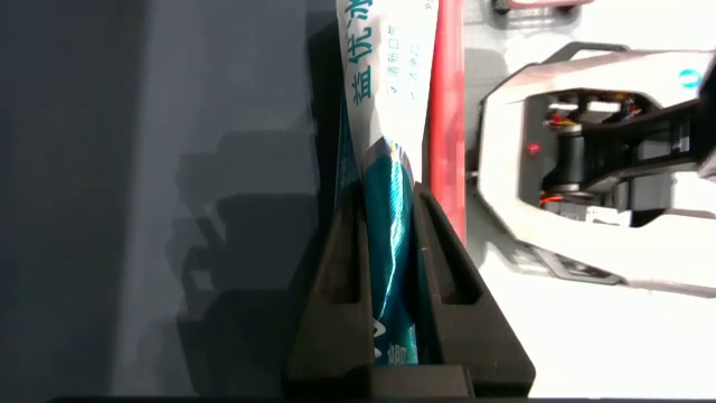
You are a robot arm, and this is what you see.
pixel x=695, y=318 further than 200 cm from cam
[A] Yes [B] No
[B] No
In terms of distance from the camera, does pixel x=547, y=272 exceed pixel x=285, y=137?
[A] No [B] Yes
[B] Yes
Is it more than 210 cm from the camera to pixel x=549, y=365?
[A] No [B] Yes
[A] No
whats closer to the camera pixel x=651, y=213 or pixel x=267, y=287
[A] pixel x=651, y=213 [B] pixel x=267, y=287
[B] pixel x=267, y=287
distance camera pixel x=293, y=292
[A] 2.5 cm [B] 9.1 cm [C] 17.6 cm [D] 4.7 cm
[C] 17.6 cm
